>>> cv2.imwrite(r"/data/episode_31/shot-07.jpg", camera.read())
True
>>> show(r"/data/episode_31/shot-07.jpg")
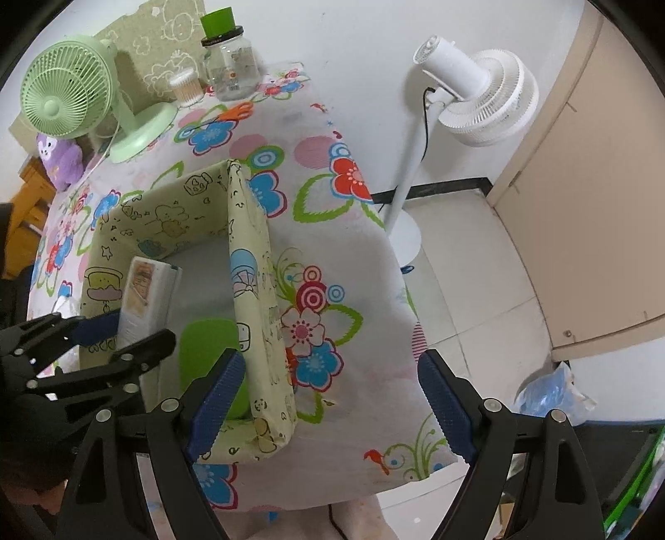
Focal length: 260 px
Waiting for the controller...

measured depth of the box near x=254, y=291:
132 millimeters
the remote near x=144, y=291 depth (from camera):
137 millimeters
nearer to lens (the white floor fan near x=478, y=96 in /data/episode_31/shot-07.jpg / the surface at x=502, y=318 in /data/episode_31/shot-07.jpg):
the white floor fan near x=478, y=96 in /data/episode_31/shot-07.jpg
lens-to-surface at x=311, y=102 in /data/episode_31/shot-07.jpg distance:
329 millimeters
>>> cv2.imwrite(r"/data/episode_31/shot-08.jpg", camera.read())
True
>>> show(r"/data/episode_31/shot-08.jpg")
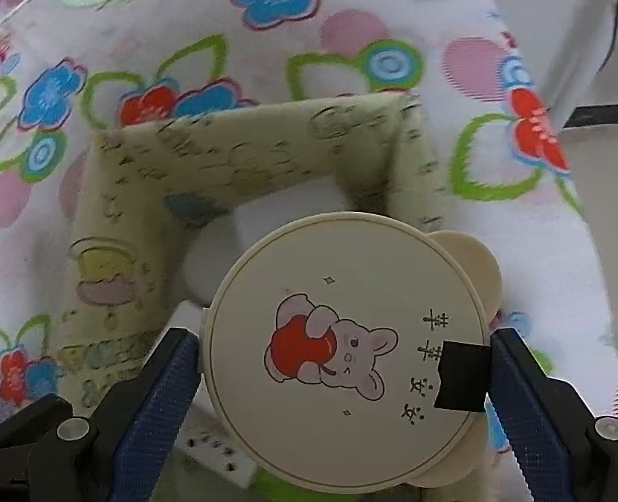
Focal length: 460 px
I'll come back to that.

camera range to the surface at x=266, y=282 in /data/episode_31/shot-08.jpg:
116 millimeters
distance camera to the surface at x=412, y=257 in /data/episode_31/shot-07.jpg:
965 millimeters
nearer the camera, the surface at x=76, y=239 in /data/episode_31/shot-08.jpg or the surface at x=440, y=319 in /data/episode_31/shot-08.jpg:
the surface at x=440, y=319 in /data/episode_31/shot-08.jpg
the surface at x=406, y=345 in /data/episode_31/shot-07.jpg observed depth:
210 millimeters
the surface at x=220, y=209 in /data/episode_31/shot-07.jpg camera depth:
199 millimeters
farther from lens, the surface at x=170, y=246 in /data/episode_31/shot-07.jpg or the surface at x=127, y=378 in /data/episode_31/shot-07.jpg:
the surface at x=170, y=246 in /data/episode_31/shot-07.jpg
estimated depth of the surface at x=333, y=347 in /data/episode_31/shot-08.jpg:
112 millimeters
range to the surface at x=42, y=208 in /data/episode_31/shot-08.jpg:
306 millimeters
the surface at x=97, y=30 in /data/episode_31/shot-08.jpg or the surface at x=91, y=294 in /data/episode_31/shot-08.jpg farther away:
the surface at x=97, y=30 in /data/episode_31/shot-08.jpg
